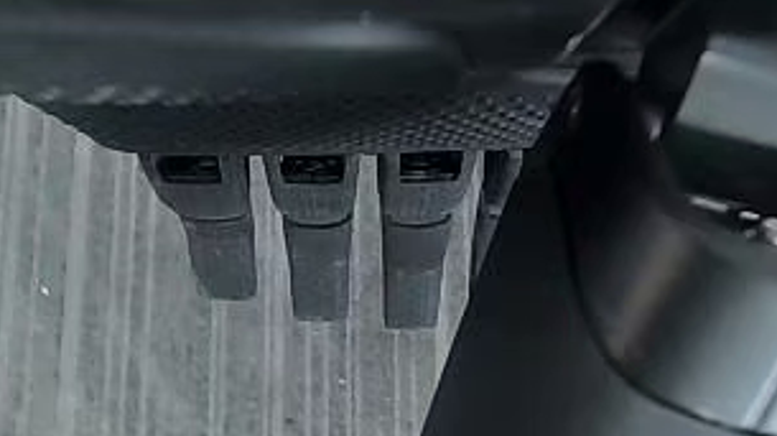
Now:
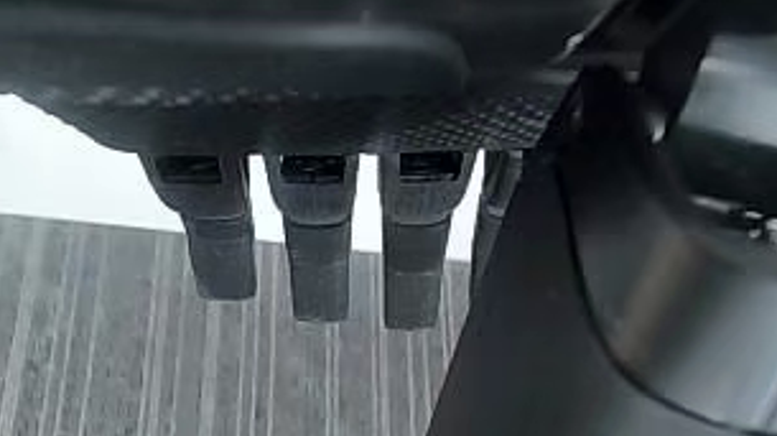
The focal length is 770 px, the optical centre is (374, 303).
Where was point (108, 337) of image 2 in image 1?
out of view
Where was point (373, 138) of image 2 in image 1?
on the gripper
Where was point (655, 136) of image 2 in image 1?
on the gripper
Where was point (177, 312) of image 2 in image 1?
hidden
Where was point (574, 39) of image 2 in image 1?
on the gripper
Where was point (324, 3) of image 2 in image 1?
on the gripper
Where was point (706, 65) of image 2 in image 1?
on the gripper
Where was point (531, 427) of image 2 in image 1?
on the gripper
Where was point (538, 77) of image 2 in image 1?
on the gripper
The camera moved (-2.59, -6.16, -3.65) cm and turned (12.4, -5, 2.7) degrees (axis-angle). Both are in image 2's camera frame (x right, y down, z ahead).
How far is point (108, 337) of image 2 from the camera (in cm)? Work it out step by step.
In image 1: out of view, so can't triangulate
Depth by eye ≈ 62.1 cm
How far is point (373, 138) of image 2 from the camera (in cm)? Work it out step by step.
In image 1: it moves with the camera, so can't triangulate
Depth by eye ≈ 9.3 cm
